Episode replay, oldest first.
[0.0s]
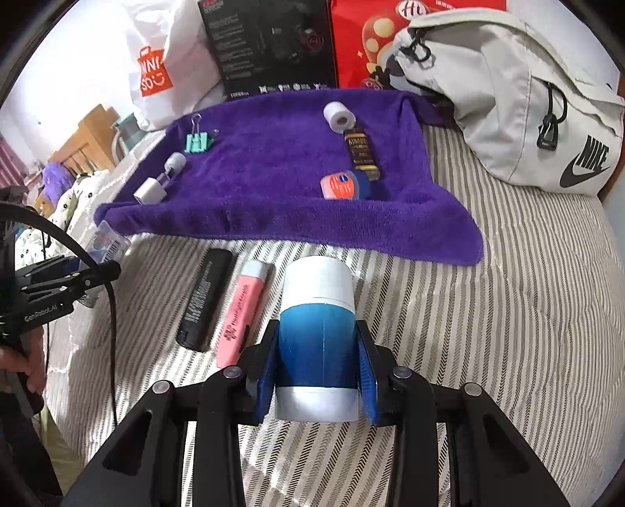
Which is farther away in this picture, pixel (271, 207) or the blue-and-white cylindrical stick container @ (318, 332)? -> pixel (271, 207)
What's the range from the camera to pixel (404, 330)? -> 13.7 centimetres
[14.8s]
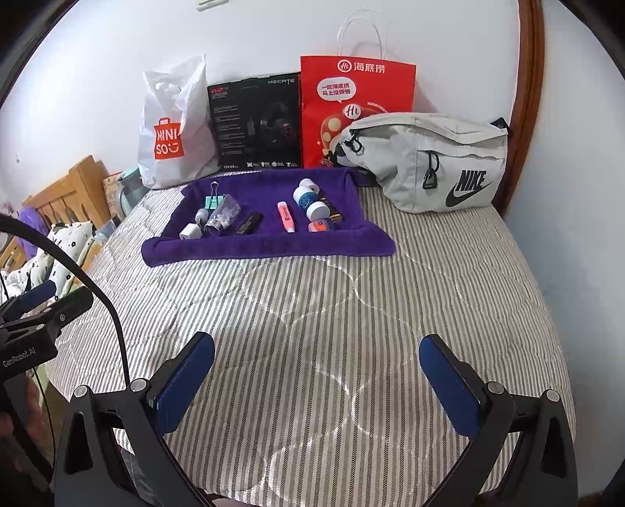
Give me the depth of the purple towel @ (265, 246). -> 33.3 centimetres
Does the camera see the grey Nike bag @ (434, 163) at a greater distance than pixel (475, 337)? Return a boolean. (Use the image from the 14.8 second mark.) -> true
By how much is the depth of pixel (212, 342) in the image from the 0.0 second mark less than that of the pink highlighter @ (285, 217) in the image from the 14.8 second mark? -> 24.0 centimetres
